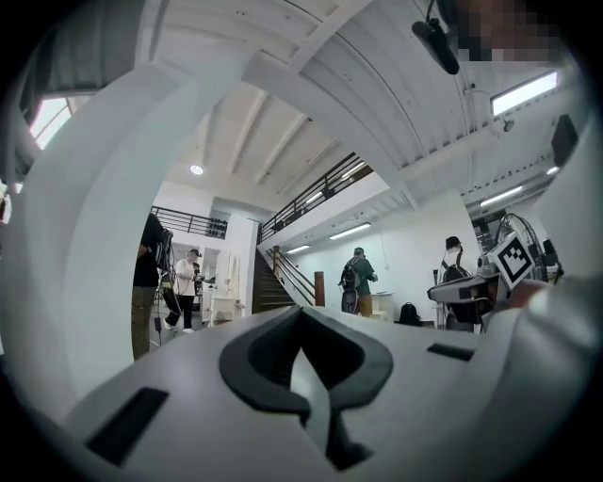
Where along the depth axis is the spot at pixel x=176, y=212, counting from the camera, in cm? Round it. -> About 417 centimeters.
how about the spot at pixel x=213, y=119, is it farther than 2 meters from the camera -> Yes
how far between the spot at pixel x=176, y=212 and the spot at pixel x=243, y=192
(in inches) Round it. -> Around 117 inches.
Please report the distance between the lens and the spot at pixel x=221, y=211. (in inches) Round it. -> The spot at pixel x=221, y=211 sits about 258 inches away.
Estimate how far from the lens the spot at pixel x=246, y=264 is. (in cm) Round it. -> Roughly 212 centimeters from the viewpoint.
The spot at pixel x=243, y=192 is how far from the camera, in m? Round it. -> 6.16 meters from the camera.
